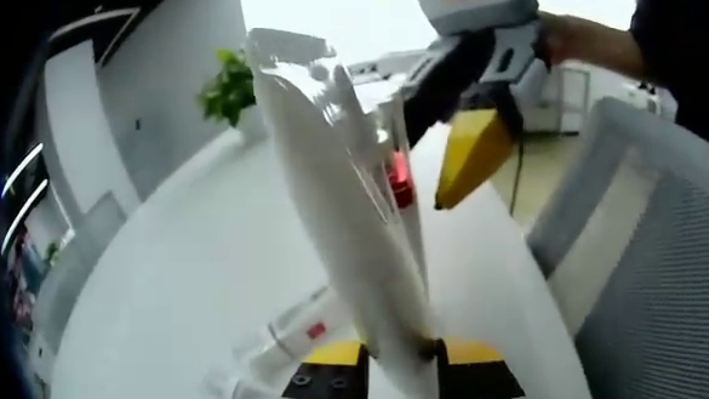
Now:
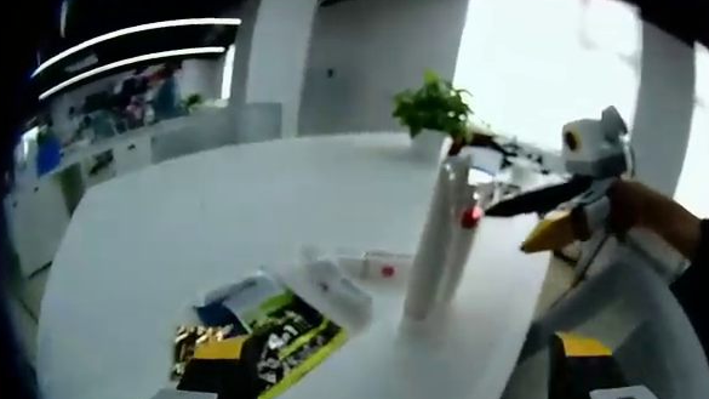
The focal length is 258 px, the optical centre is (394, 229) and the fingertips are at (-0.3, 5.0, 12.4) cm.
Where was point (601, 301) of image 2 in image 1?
[603, 173]
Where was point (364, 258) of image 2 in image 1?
[275, 342]
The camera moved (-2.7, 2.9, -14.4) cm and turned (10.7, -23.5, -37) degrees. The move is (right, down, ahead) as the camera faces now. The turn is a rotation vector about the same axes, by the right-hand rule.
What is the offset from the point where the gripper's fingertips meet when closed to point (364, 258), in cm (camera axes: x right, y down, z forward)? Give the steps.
Same point in image 1: (275, 342)
Lens distortion: large, but it has little effect on this depth
With the camera's turn undone = (275, 342) rotated by (-10.7, 23.5, 37) degrees = (324, 321)
Shift in y = 321 − 258 = 63 px
Pixels from centre = 321 − 229 = 92 px
Depth = (focal length × move down − pixels from centre × move ahead) / shift = (258 × 2.9 − 92 × (-14.4)) / 63 = (748.2 − (-1324.8)) / 63 = 2073 / 63 = 32.9 cm
Right of the camera = (x − centre x) × depth / focal length = (364 − 394) × 32.9 / 258 = -3.8 cm
Down from the camera = (y − centre y) × depth / focal length = (258 − 229) × 32.9 / 258 = 3.7 cm
Offset = (right, down, depth) − fingertips = (-3.8, 3.7, 32.9) − (-0.3, 5.0, 12.4) = (-3.5, -1.3, 20.5) cm
Between the fingers? no
